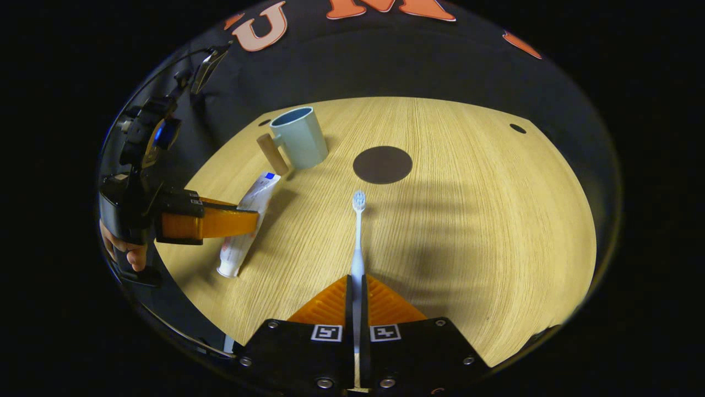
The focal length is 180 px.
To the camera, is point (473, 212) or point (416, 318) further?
point (473, 212)

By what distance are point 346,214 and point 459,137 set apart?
0.969 ft

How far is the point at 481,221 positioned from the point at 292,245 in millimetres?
243

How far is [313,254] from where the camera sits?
194mm

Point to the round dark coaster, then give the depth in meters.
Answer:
(383, 165), 0.269 meters

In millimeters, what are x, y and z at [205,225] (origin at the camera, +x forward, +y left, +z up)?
(123, 146, -24)

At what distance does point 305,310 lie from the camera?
0.09 meters

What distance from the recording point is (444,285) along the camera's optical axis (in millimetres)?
147

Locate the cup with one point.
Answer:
[297,138]

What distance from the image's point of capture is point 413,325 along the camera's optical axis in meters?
0.07

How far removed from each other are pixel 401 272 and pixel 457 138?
311mm

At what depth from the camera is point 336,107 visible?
490 millimetres

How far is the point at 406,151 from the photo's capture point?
284 mm

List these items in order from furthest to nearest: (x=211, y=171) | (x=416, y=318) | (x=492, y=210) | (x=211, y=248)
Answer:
(x=211, y=171)
(x=211, y=248)
(x=492, y=210)
(x=416, y=318)

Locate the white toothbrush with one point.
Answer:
(357,232)

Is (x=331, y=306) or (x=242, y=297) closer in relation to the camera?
(x=331, y=306)

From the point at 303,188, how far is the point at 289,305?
0.19 metres

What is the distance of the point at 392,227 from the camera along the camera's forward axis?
0.20m

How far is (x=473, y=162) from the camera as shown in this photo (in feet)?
0.81

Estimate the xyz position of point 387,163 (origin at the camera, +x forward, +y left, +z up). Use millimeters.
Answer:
(270, -51, 73)
